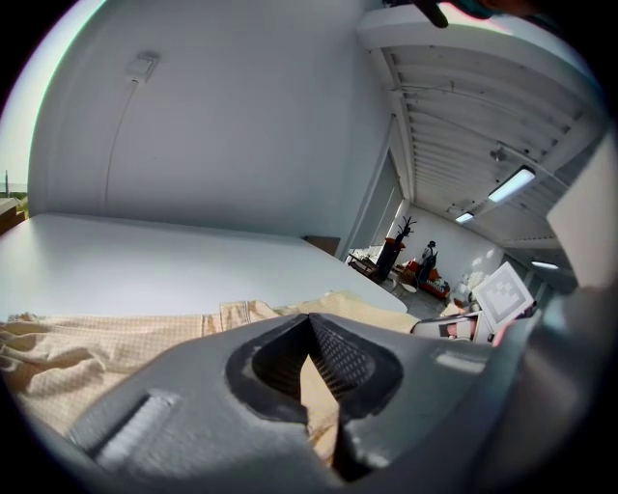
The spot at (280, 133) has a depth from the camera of 607 mm.
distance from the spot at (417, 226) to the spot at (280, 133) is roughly 5698 mm
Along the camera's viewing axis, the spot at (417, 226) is 4579 mm out.
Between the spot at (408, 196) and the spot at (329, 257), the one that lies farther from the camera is the spot at (408, 196).
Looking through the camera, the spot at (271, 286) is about 316 mm away.
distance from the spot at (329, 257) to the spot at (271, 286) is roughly 381 mm
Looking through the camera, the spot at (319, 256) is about 611 mm away.
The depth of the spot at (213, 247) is 370 mm.
